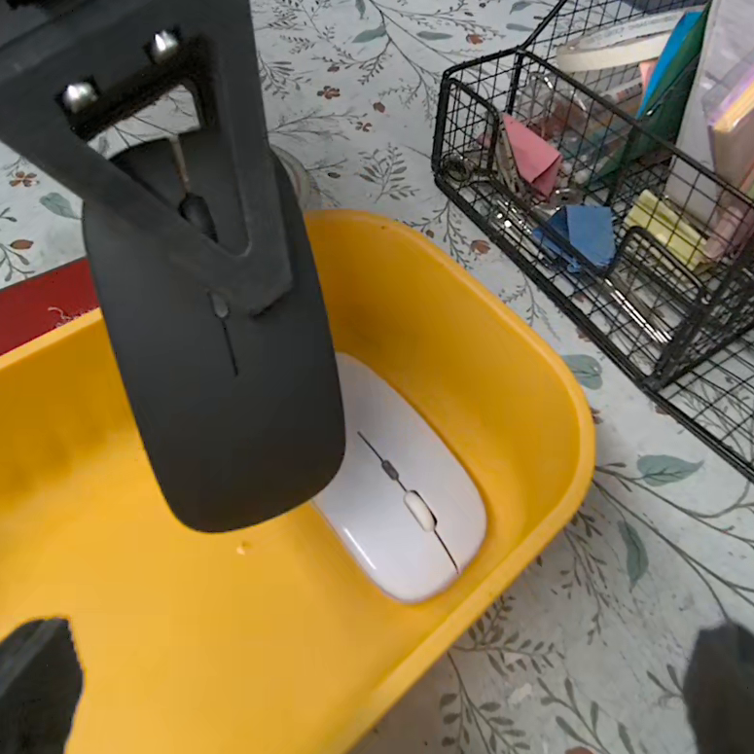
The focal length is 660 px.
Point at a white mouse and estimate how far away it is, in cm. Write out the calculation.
Position in the image: (402, 508)
Endpoints: (328, 522), (436, 434)
Size in pixels = sqrt((436 - 328)^2 + (522 - 434)^2) = 139 px
Actual size: about 5.4 cm
Distance = focal length * actual size / size in pixels = 660 * 5.4 / 139 = 25.6 cm
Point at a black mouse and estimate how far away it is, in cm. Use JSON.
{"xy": [233, 382], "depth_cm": 17.5}
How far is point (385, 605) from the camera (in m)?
0.246
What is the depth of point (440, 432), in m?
0.294
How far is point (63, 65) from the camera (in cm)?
12.8
